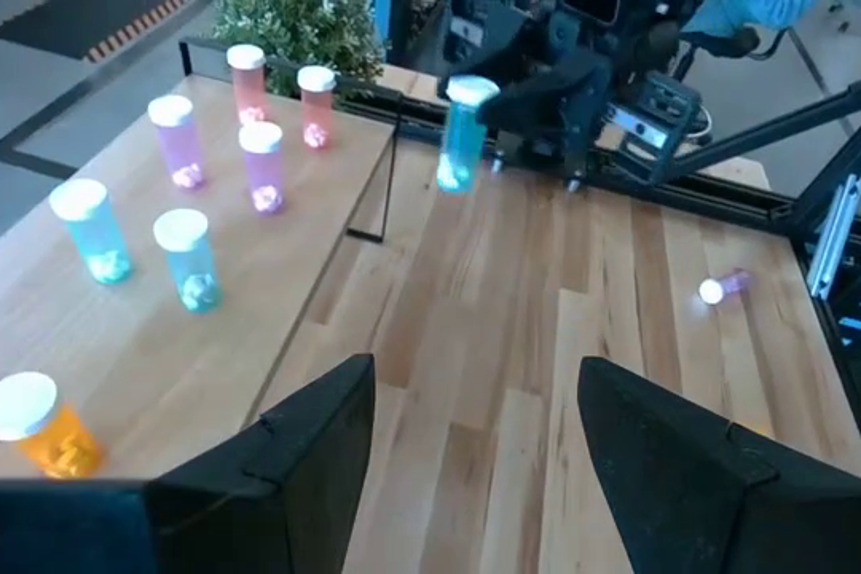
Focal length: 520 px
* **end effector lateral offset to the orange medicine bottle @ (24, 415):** 17.3 cm left.
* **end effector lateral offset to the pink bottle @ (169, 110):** 19.0 cm left.
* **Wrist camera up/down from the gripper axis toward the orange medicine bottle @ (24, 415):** Down.
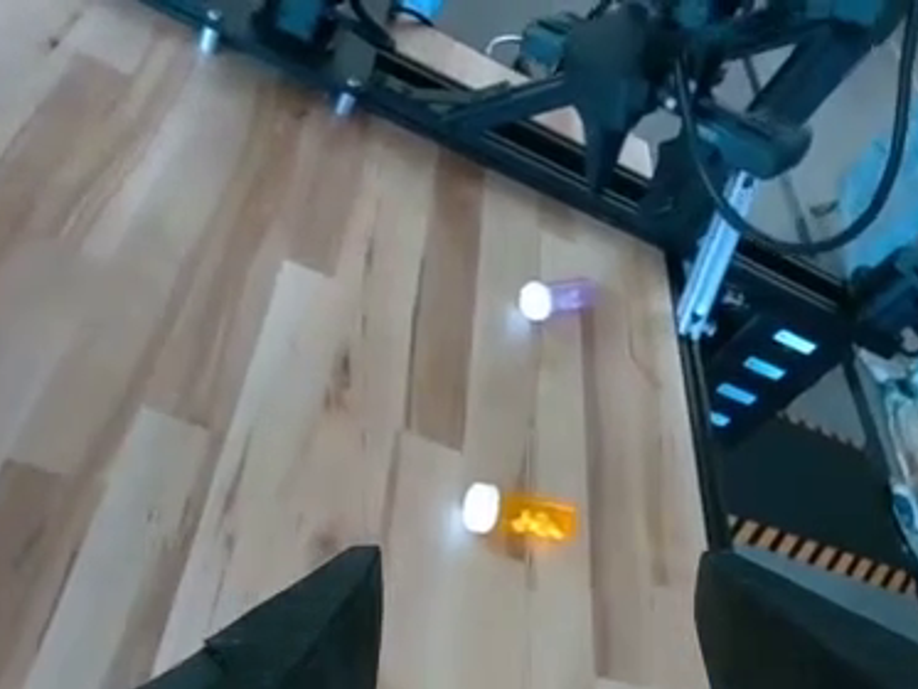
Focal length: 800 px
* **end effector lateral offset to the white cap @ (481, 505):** 1.2 cm left.
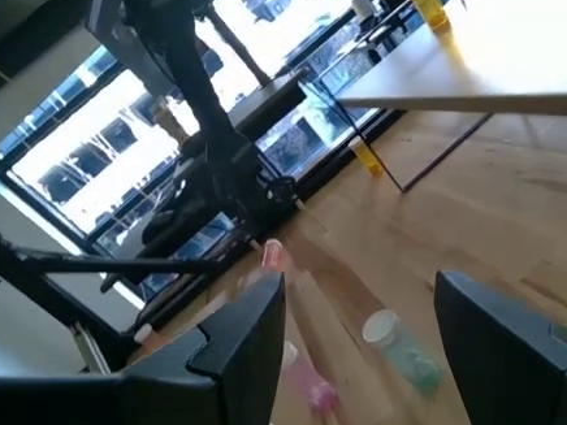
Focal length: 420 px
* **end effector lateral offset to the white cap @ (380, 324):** 2.5 cm right.
